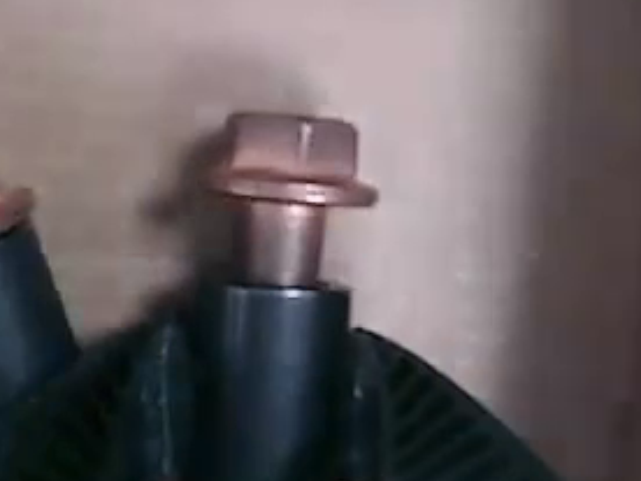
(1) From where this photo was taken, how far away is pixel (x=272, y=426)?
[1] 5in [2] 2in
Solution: 1
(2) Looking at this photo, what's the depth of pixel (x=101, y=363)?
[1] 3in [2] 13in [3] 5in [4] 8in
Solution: 3
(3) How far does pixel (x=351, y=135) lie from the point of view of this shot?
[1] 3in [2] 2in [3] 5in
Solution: 3
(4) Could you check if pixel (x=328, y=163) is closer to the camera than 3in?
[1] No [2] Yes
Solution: 1
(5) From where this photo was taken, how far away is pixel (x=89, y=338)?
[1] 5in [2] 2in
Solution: 1
